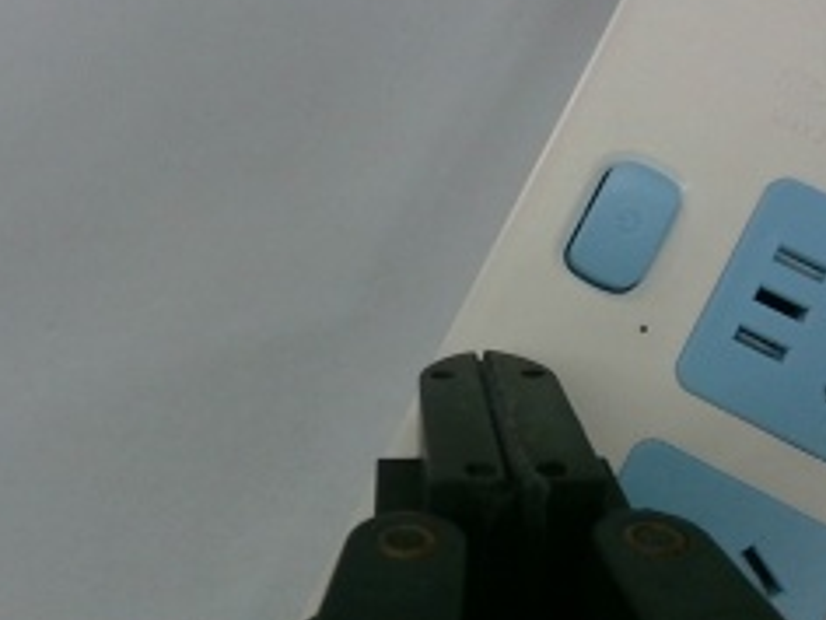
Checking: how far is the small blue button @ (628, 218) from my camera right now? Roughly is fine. Roughly 4 in.
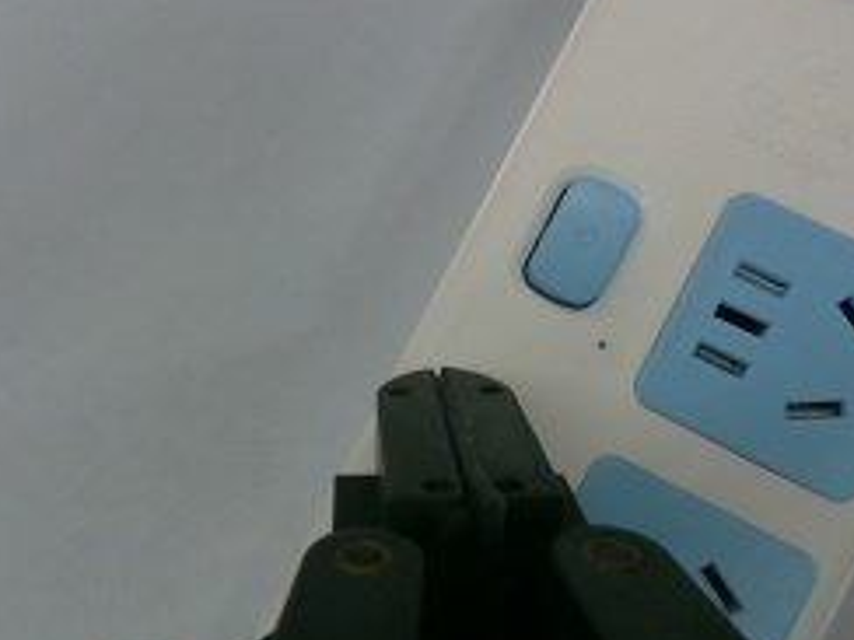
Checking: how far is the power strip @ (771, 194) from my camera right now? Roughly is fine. Roughly 4 in.
